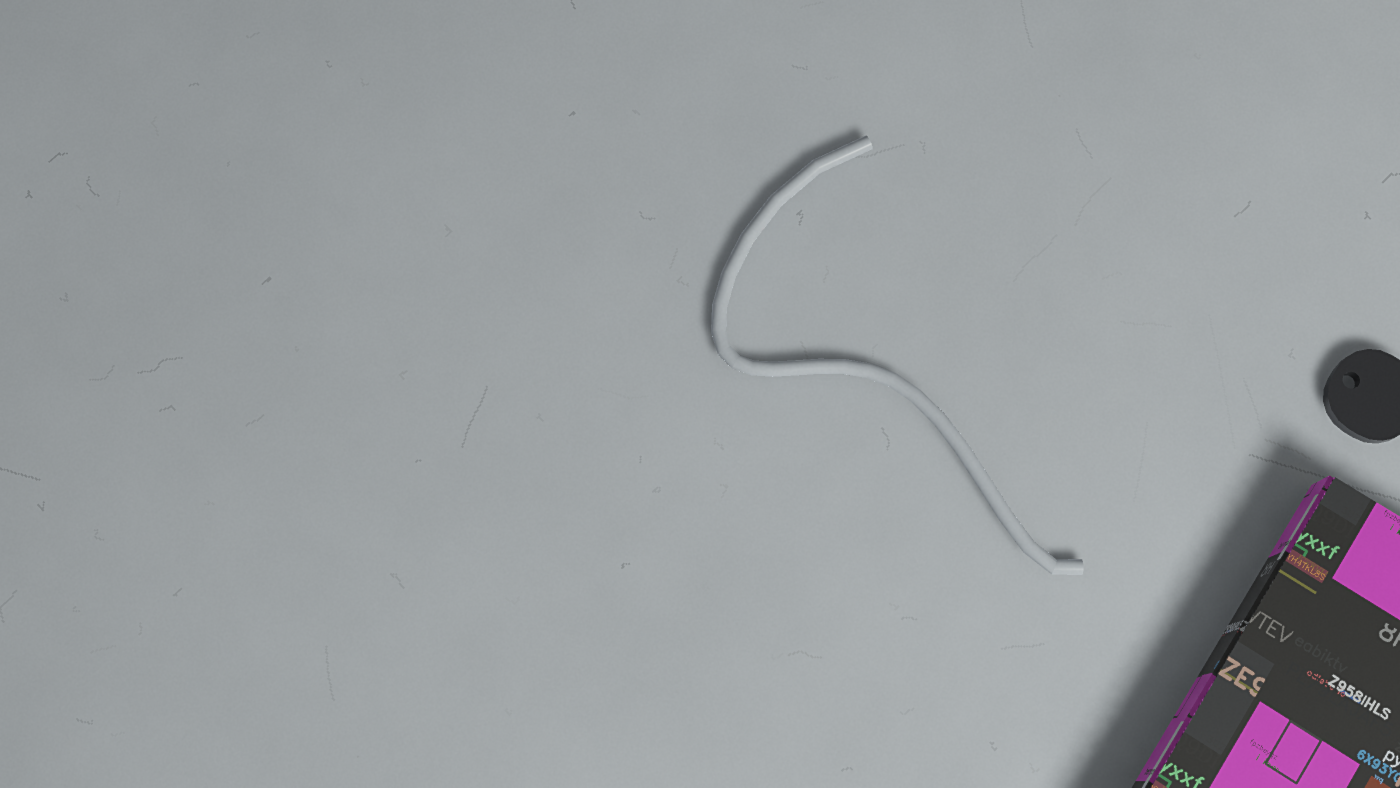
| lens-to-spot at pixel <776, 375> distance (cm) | 43 |
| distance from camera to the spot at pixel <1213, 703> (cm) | 40 |
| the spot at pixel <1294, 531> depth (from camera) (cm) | 41 |
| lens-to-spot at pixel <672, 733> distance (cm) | 41 |
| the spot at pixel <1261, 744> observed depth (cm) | 39 |
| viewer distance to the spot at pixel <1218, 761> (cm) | 39 |
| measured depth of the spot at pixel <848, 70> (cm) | 44 |
